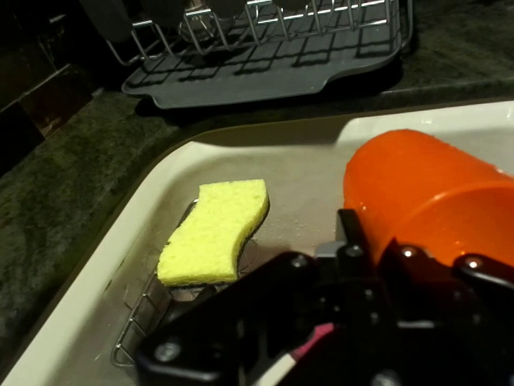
### Farther one, the orange cup or the yellow sponge? Answer in a sentence.
That would be the yellow sponge.

### In the real world, how long is the yellow sponge? Answer in a sentence.
I make the yellow sponge about 12.8 centimeters.

